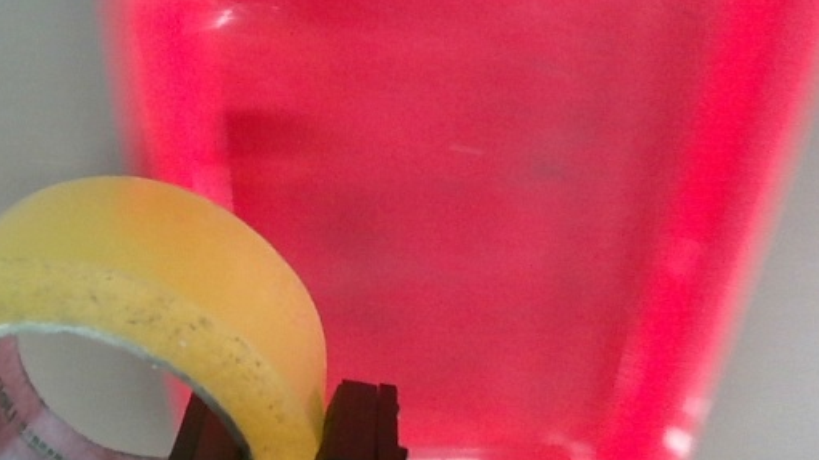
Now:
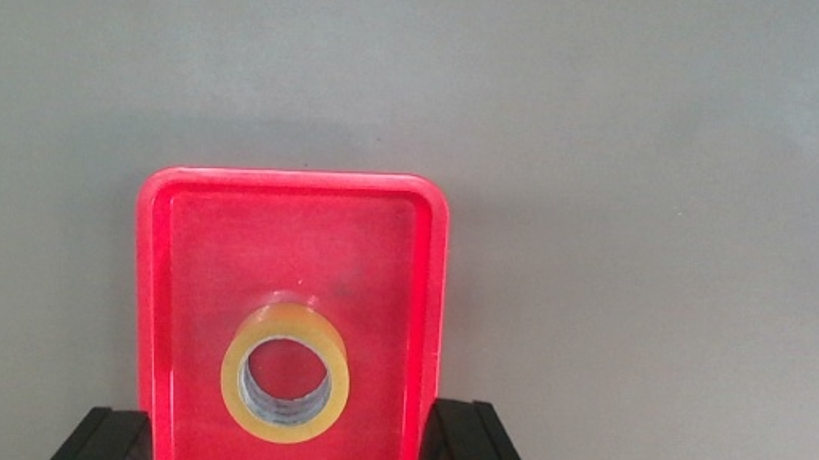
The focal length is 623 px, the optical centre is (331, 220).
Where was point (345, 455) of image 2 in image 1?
[524, 425]
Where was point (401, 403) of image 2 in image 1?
[630, 348]
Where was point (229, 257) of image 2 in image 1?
[325, 110]
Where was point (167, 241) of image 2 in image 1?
[196, 84]
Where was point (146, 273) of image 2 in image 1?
[162, 155]
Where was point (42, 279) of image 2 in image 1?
out of view
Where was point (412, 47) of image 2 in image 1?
out of view
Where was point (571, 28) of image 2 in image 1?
out of view
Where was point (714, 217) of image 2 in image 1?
out of view
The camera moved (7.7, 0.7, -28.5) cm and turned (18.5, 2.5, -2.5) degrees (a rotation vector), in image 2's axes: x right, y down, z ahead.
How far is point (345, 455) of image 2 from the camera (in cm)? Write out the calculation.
Match in image 1: (524, 425)
Lens distortion: small
Without the rotation = (524, 425) rotated by (-18.5, -2.5, 2.5) degrees = (512, 689)
Disparity in y = 689 - 455 = 234 px
Pixels from centre = 689 - 220 = 469 px
Depth = (focal length * move down - pixels from centre * move ahead) / disparity = (623 * 0.7 - 469 * (-28.5)) / 234 = (436.1 - (-13366.5)) / 234 = 13802.6 / 234 = 59.0 cm
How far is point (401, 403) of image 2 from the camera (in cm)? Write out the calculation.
Match in image 1: (630, 348)
Lens distortion: small
Without the rotation = (630, 348) rotated by (-18.5, -2.5, 2.5) degrees = (623, 590)
Disparity in x = 623 - 401 = 222 px
Pixels from centre = 623 - 331 = 292 px
Depth = (focal length * move right - pixels from centre * move ahead) / disparity = (623 * 7.7 - 292 * (-28.5)) / 222 = (4797.1 - (-8322)) / 222 = 13119.1 / 222 = 59.1 cm
